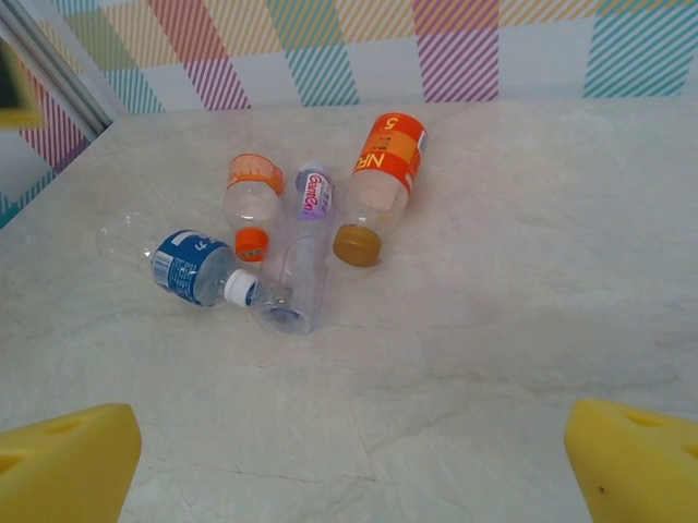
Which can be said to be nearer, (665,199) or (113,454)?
(113,454)

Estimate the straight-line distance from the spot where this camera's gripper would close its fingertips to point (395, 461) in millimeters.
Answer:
210

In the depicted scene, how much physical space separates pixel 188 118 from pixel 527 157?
20.16 inches

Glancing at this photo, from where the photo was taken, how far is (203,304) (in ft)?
1.277

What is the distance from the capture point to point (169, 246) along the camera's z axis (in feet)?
1.233

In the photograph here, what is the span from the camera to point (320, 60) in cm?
53.9

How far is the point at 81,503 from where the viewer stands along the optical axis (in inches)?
2.98

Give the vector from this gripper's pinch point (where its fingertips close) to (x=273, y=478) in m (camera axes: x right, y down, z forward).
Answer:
(-0.050, 0.112, 0.198)

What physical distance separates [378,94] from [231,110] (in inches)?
9.45

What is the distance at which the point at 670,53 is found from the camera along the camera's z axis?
0.406 metres

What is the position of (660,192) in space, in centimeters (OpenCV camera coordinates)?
(26.3, -5.9, 35.3)

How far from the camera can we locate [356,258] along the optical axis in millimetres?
372

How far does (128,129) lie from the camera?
70.8 cm

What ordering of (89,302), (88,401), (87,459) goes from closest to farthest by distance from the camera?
(87,459)
(88,401)
(89,302)

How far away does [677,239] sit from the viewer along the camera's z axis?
322 mm

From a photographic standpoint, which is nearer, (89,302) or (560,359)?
(560,359)

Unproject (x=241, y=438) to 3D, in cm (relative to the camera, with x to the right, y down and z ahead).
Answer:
(-7.6, 13.0, 31.5)

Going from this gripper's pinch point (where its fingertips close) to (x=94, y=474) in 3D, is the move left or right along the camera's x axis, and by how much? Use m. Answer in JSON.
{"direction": "left", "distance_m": 0.048}

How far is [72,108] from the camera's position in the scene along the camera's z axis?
0.740 metres

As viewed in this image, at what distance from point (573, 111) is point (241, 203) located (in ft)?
1.160

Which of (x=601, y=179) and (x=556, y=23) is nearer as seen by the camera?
(x=601, y=179)

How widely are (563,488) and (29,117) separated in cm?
34.4

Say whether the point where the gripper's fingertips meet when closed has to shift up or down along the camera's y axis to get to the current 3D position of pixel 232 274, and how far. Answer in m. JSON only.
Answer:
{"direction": "up", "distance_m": 0.025}

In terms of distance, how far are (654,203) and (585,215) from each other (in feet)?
0.176

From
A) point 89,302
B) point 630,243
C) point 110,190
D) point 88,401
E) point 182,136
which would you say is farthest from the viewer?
point 182,136

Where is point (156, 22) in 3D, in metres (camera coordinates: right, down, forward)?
(-0.255, -0.328, 0.579)

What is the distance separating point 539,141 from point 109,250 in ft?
1.416
